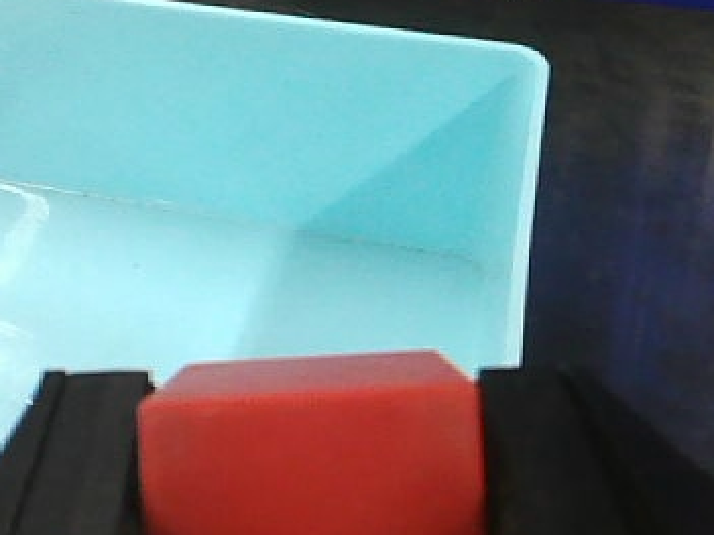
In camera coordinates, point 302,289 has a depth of 41 centimetres.
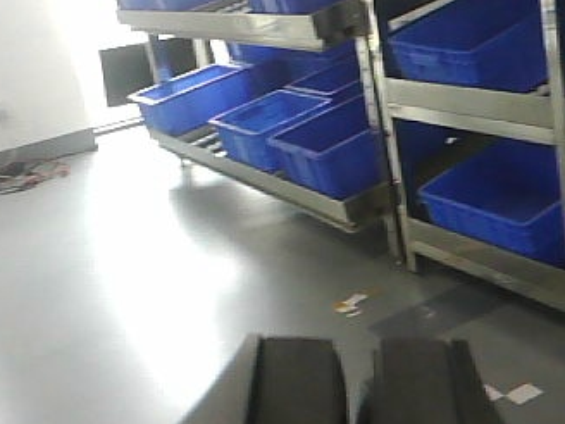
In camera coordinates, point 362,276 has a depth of 249 centimetres.
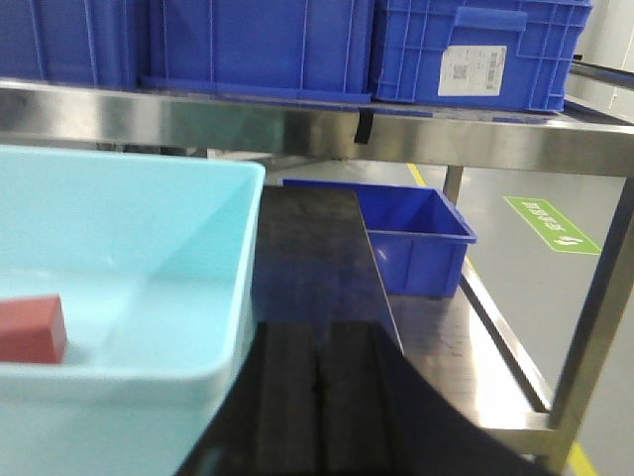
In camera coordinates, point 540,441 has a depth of 82 centimetres.
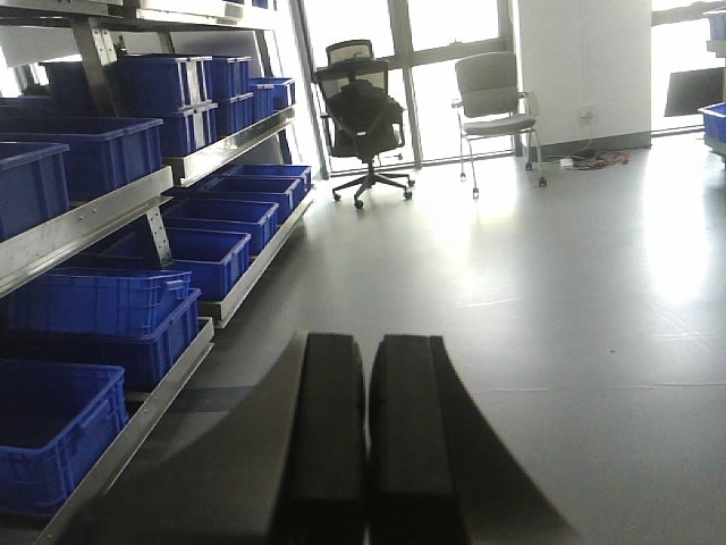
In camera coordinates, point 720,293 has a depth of 201 centimetres.
